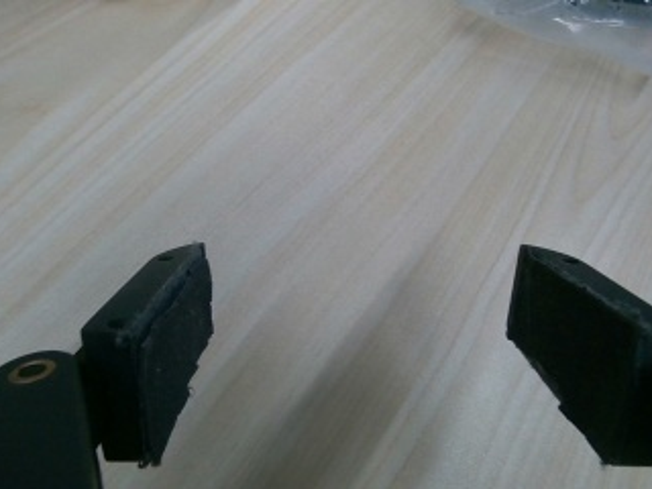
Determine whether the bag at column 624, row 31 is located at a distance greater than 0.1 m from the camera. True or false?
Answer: true
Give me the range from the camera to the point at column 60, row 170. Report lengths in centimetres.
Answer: 14.3
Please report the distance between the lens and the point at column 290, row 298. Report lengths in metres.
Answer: 0.137
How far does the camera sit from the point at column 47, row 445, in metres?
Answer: 0.048
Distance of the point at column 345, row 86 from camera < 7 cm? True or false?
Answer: false
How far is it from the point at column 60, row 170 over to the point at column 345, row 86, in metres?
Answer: 0.106
